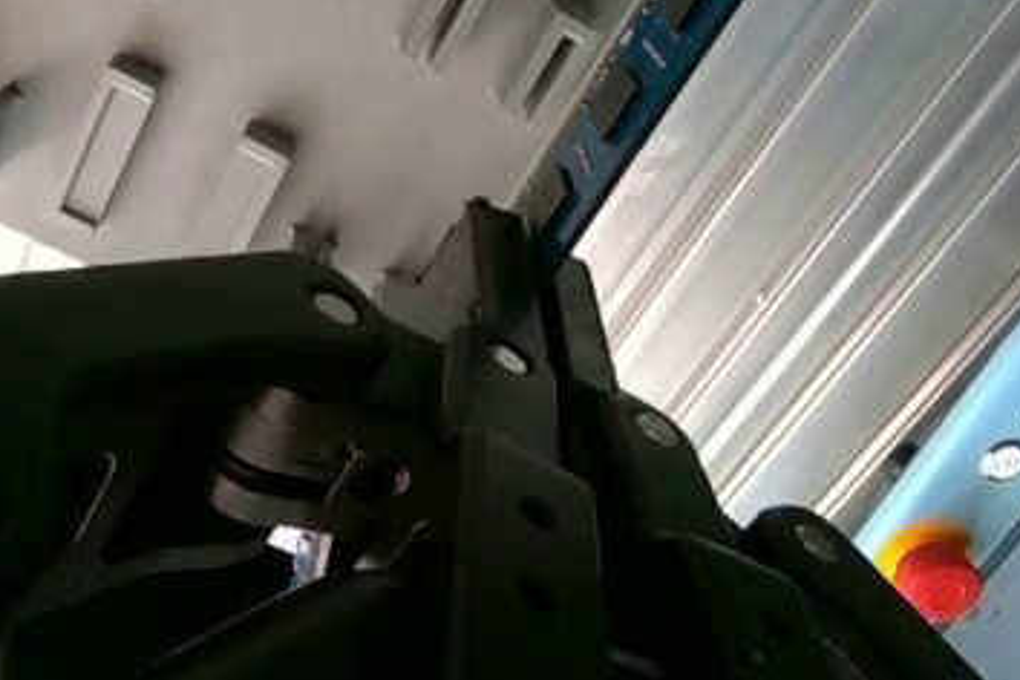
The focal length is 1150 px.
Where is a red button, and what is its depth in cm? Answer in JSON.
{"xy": [937, 574], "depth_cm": 41.0}
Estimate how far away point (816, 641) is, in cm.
9.7
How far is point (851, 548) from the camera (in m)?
0.126
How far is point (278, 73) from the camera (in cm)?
37.0
